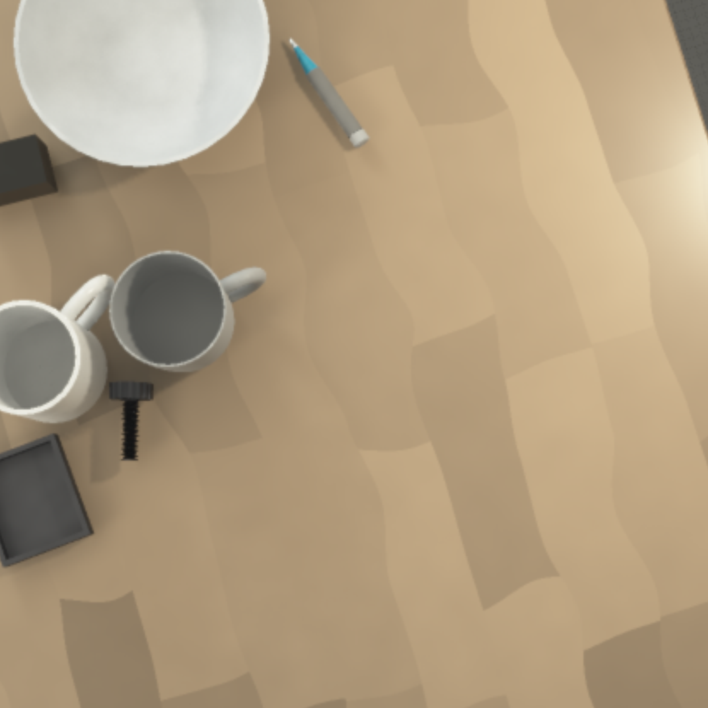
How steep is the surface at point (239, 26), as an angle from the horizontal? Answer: 43°
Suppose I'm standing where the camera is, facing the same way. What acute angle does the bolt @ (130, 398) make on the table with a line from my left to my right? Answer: 89°
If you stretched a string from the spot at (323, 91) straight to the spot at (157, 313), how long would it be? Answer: 0.184 metres
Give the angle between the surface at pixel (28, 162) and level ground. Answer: 0°
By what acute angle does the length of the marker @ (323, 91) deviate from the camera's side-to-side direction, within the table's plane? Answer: 55°
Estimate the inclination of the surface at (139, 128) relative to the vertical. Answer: 59°
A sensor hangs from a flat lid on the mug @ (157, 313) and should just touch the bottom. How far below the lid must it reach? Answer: 0.066 metres
